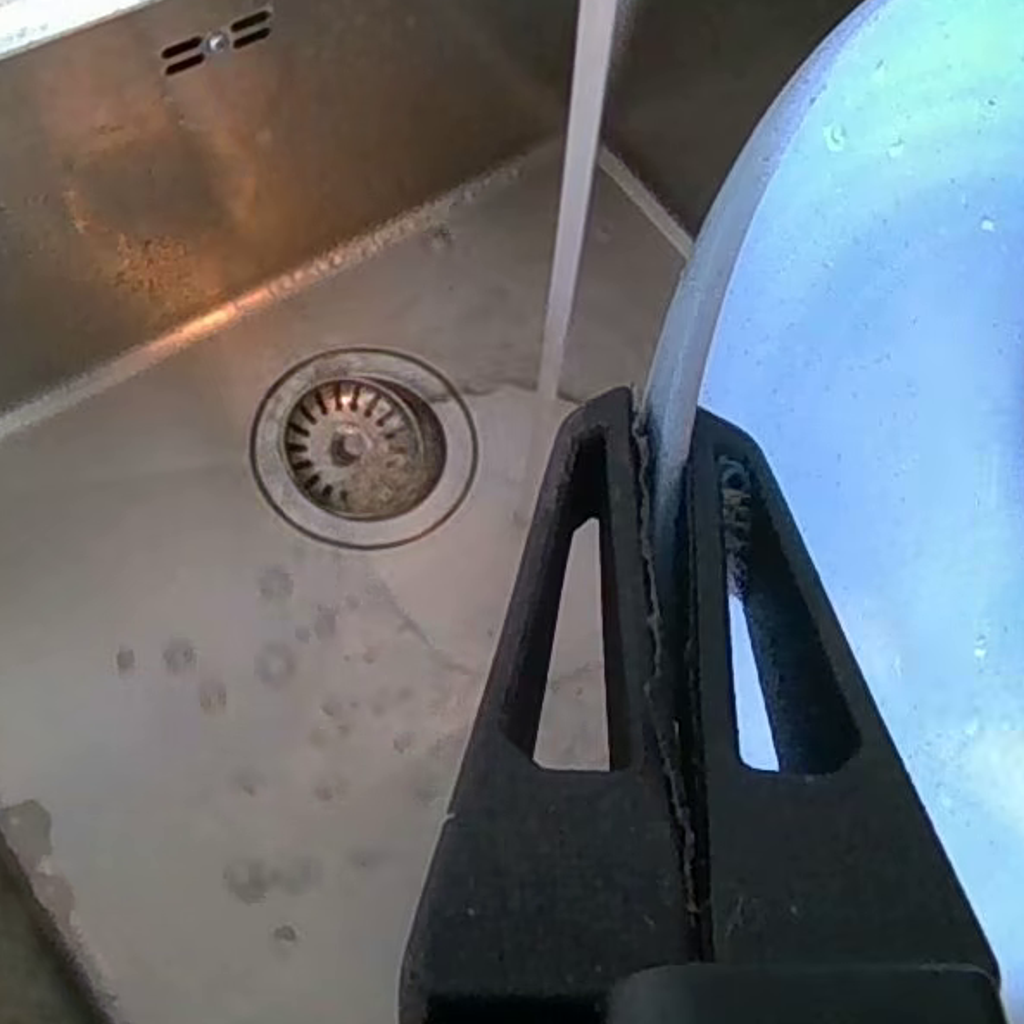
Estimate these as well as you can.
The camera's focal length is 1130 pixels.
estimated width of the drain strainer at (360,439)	121 millimeters.
